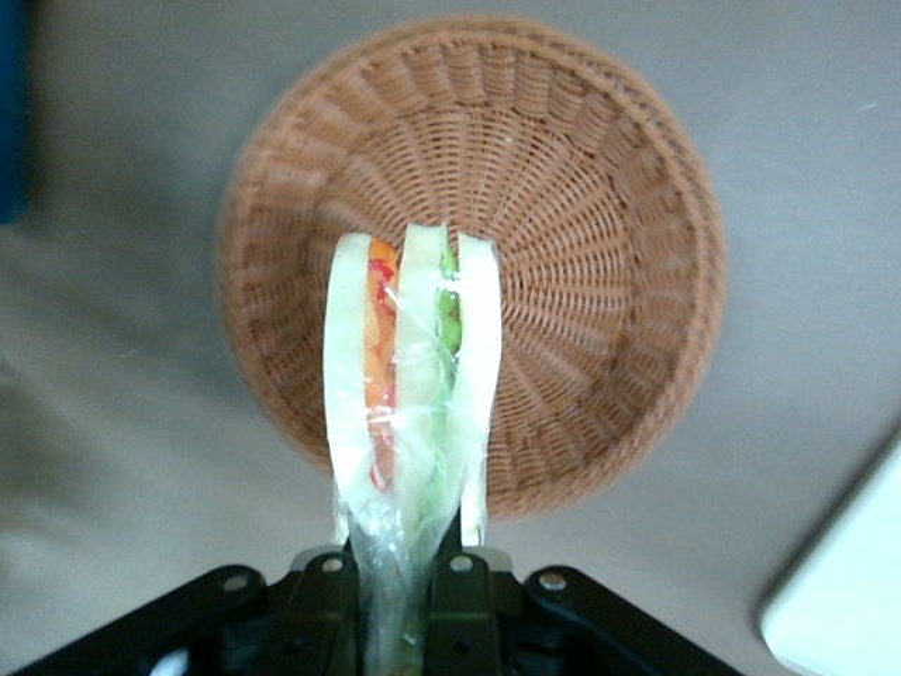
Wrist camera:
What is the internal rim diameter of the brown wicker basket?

about 10.6 in

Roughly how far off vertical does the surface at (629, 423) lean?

about 26°

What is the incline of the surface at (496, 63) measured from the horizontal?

about 60°

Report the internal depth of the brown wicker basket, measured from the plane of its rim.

about 1.7 in

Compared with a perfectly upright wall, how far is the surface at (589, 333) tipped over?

about 87°

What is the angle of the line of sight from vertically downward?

about 16°

